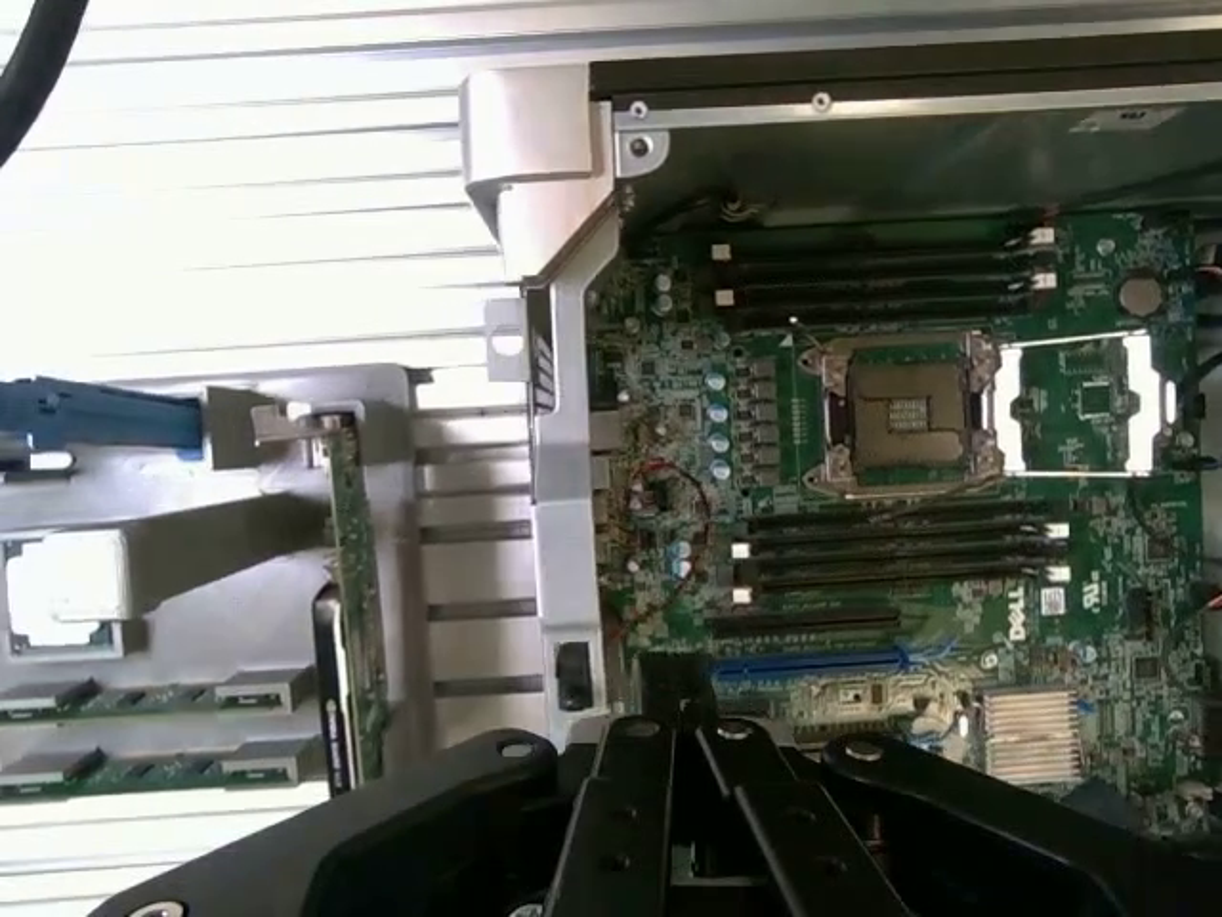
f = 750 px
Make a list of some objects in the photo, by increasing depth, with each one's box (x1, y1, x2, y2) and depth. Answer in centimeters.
blue plastic part: [0, 376, 204, 451]; 24.3 cm
green expansion card: [315, 422, 388, 791]; 29.9 cm
green expansion card: [0, 669, 313, 726]; 34.9 cm
green expansion card: [0, 737, 319, 802]; 35.2 cm
green expansion card: [588, 214, 1209, 833]; 36.1 cm
blue plastic part: [710, 648, 909, 682]; 36.2 cm
silver heatsink: [983, 688, 1083, 785]; 36.3 cm

